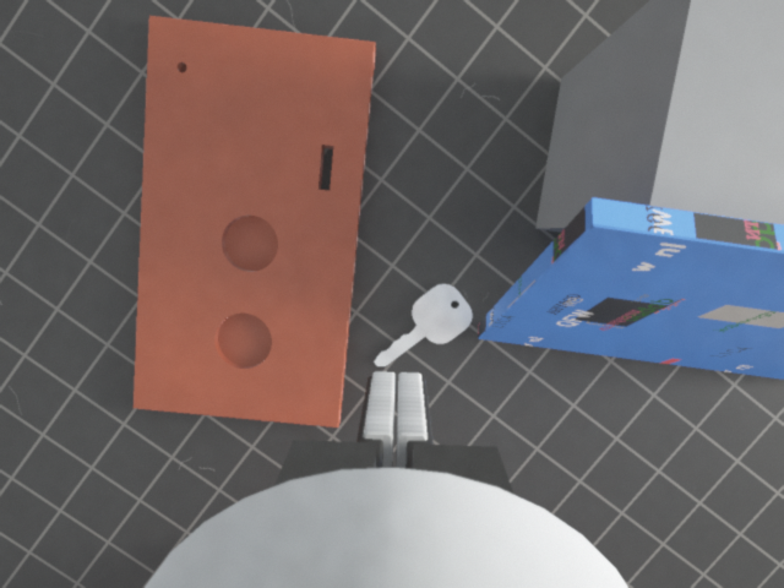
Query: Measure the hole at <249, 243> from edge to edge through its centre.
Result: approximately 2.5 cm
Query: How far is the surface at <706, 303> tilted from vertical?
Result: approximately 27°
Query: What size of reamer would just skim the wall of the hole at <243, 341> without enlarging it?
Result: approximately 2.6 cm
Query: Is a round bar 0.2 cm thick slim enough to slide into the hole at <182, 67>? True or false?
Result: true
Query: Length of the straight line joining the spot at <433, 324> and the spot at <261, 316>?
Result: approximately 7.9 cm
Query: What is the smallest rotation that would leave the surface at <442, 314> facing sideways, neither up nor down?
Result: approximately 90°
